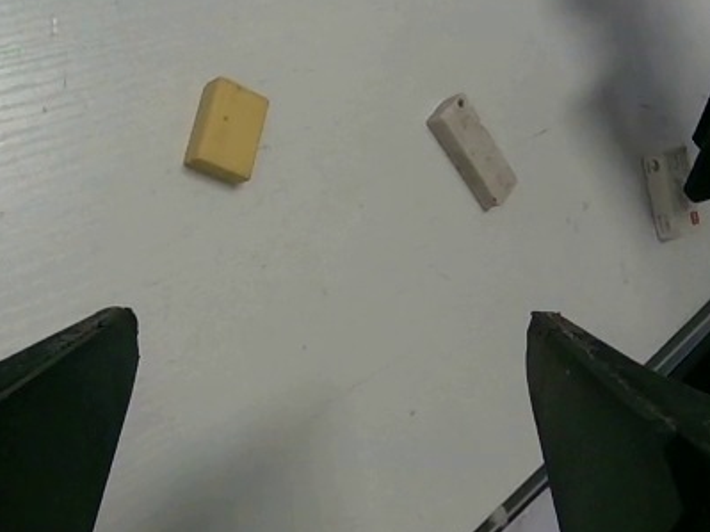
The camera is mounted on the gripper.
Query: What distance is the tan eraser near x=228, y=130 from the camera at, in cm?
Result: 24.7
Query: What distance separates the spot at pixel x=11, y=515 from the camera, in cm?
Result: 9.8
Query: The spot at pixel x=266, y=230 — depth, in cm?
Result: 26.7
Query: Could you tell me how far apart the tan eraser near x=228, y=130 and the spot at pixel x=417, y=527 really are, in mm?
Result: 186
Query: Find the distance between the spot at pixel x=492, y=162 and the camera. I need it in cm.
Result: 33.4
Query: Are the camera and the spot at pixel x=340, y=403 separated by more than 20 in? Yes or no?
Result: No.
